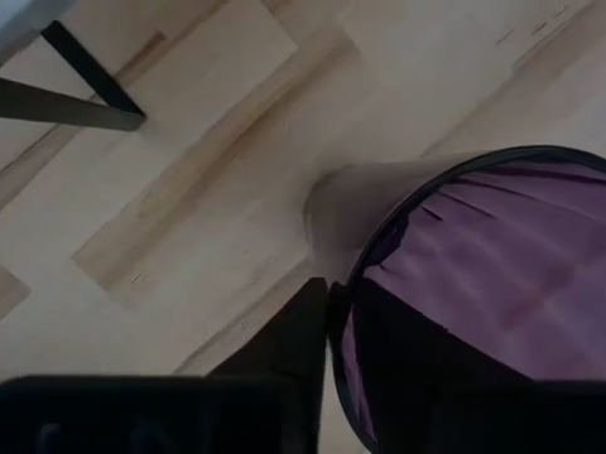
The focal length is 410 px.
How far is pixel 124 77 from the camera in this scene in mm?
221

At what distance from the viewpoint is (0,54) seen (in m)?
0.08

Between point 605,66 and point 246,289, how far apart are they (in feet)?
0.87

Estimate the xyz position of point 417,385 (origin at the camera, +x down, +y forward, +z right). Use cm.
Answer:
(2.4, 6.1, 1.7)

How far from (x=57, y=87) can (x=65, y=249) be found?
89 millimetres

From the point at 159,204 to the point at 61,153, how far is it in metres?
0.06

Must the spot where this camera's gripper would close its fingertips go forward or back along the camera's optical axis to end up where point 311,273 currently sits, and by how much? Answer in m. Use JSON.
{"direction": "forward", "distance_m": 0.149}

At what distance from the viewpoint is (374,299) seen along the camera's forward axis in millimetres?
90

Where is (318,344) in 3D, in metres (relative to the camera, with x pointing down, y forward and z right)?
(0.021, 0.073, 0.003)

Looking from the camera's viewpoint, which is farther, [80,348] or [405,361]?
[80,348]

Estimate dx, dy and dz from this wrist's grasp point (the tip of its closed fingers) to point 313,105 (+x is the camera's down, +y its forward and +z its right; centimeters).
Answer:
(-9.1, 12.8, -0.4)

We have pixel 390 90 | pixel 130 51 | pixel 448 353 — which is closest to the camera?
pixel 448 353

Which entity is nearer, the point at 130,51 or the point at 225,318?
the point at 130,51

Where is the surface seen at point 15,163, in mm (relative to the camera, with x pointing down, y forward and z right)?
(-35, 223, -157)

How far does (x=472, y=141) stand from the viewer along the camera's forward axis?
0.25 metres

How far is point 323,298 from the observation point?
9.2cm

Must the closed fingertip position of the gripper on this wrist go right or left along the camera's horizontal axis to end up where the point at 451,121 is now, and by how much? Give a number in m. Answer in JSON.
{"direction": "right", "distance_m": 0.080}

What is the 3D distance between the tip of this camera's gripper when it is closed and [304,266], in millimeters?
148

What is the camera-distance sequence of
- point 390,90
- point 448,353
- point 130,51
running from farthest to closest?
point 390,90 → point 130,51 → point 448,353

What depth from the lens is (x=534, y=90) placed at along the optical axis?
0.25 metres

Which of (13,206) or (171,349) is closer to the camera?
(13,206)

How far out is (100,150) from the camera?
22.7cm

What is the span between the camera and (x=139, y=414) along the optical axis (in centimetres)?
3.5

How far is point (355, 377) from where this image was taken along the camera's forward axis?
9.8 centimetres

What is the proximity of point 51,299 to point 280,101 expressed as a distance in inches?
7.03

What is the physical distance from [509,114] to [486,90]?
0.071 feet

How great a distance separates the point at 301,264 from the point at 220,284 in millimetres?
51
